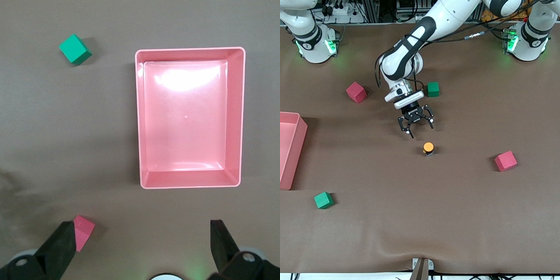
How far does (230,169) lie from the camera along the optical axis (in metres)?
0.59

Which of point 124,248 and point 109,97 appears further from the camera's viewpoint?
point 124,248

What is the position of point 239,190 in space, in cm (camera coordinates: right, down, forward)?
(28.8, 14.6, 64.0)

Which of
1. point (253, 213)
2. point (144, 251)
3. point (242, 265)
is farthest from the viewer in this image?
point (144, 251)

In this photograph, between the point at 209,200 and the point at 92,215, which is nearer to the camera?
the point at 209,200

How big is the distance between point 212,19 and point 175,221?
561mm

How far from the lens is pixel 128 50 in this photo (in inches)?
23.43

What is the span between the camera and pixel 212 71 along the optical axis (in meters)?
0.58

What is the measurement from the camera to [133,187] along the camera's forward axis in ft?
2.19

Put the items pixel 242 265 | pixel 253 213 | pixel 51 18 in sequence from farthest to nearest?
pixel 253 213 → pixel 51 18 → pixel 242 265

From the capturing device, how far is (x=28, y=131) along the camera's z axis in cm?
66.4

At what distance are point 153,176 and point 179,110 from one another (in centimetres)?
19.1

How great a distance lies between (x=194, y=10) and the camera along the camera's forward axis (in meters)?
0.56

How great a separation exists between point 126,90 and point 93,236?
45.0cm

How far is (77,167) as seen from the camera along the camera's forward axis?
26.44 inches

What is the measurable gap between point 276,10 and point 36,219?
88.0 cm

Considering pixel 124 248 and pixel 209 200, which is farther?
pixel 124 248

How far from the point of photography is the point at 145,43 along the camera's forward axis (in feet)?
1.93

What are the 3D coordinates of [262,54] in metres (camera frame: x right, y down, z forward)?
(0.314, -0.220, 0.563)

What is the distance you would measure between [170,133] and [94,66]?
26.7 cm

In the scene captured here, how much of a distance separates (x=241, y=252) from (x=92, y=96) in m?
0.58

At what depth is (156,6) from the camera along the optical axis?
1.862 feet

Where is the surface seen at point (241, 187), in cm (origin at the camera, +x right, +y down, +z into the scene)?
(29.2, 13.8, 63.8)
